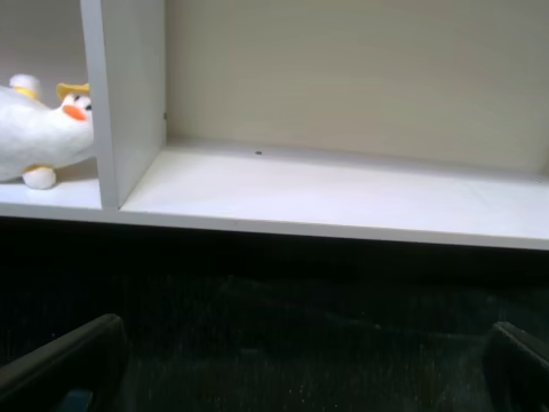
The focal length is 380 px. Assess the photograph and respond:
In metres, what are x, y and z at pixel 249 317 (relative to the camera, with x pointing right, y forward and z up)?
(-0.021, 0.342, -0.101)

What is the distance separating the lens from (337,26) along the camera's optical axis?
42.8 centimetres

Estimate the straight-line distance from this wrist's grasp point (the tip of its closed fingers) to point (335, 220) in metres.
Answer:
0.225

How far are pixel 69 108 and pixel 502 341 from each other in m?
0.336

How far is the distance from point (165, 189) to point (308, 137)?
21.3 cm

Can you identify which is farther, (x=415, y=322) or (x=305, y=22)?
(x=305, y=22)

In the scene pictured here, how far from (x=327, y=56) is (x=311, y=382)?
352mm

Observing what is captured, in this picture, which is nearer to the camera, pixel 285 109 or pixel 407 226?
pixel 407 226

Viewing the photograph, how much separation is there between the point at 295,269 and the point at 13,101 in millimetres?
292

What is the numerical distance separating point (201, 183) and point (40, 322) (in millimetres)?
175

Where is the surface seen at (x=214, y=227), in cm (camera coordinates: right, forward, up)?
(-4.9, 31.5, -1.8)

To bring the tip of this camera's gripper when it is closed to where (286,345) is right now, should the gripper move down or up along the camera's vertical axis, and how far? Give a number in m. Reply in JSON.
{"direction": "down", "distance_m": 0.086}

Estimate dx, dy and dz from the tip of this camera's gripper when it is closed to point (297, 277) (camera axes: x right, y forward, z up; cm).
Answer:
(1.7, 30.2, -4.5)

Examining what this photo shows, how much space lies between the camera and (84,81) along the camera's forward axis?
1.427 ft

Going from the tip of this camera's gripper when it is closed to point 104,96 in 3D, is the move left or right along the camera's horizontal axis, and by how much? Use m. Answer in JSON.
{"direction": "left", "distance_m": 0.126}

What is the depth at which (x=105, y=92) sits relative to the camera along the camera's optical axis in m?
0.270

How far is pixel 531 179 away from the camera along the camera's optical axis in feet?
1.575

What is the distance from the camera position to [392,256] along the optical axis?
454 mm

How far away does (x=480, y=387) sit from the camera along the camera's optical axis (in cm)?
28.6

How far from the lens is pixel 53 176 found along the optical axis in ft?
1.093

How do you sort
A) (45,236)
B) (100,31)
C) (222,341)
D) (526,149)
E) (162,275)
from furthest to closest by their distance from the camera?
1. (526,149)
2. (45,236)
3. (162,275)
4. (222,341)
5. (100,31)

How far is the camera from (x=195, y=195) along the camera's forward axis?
344 millimetres

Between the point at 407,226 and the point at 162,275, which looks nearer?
the point at 407,226

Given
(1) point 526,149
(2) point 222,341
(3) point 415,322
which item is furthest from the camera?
(1) point 526,149

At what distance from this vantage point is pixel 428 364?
30.5cm

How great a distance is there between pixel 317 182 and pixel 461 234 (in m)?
0.150

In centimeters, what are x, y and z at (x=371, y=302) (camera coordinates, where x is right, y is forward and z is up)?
(9.8, 37.2, -9.8)
